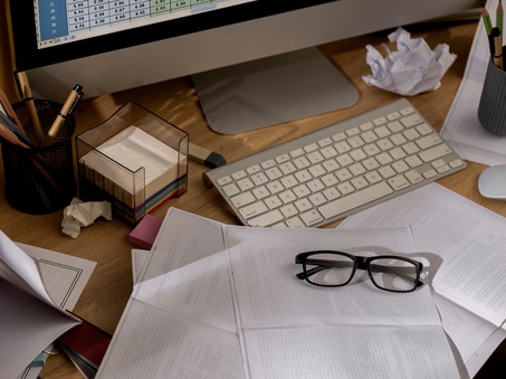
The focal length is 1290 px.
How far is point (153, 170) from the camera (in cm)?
136.9
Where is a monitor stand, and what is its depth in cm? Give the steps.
Location: (271, 91)
Opposite edges: (199, 101), (349, 81)
Size in pixels = sqrt((349 - 199)^2 + (101 - 81)^2) = 151 px
Actual size ≈ 18.1 cm
Depth = focal length * actual size / size in pixels = 1290 * 18.1 / 151 = 154.6 cm
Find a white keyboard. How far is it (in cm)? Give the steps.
Location: (336, 170)
Opposite edges: (225, 197), (441, 141)
Size in pixels = sqrt((441 - 225)^2 + (197 - 141)^2) = 223 px
Actual size ≈ 24.7 cm
Depth = focal length * actual size / size in pixels = 1290 * 24.7 / 223 = 142.9 cm
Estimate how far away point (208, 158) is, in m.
1.445
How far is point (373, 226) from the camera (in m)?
1.373
